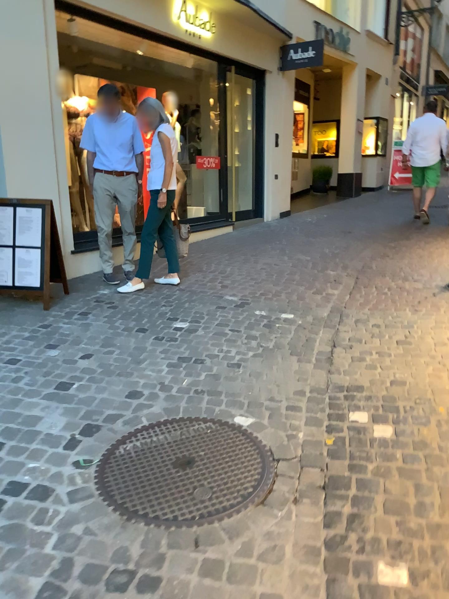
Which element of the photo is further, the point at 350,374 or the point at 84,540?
the point at 350,374

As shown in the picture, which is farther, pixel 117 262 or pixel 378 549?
pixel 117 262

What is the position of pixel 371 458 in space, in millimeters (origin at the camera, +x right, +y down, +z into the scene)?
(617, 689, 2072)

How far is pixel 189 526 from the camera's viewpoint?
1.74m

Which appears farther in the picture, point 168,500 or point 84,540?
point 168,500

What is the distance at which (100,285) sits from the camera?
4.65 meters

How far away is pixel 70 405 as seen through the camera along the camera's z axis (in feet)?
8.34

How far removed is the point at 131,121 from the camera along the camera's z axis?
464cm

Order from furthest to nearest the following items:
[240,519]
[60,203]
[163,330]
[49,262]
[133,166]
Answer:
[133,166]
[60,203]
[49,262]
[163,330]
[240,519]

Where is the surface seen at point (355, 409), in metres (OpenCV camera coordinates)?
(0.65, 0.58, 2.47)

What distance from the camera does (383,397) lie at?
2.56 metres

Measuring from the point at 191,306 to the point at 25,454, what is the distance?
6.85ft

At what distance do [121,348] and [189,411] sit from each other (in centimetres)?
89

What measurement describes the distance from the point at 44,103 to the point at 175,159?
120 centimetres

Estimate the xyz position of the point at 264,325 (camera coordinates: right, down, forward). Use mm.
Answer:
(299, 237, 3658)

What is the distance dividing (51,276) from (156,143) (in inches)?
59.1

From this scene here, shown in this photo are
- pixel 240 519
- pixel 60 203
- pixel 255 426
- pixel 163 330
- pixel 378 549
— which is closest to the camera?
pixel 378 549

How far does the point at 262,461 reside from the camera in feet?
6.90

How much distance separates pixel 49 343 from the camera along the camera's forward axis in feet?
10.8

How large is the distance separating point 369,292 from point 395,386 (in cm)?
179

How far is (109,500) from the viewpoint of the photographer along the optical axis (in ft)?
6.11

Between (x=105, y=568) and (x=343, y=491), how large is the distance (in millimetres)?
900

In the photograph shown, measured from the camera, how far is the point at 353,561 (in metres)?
1.57
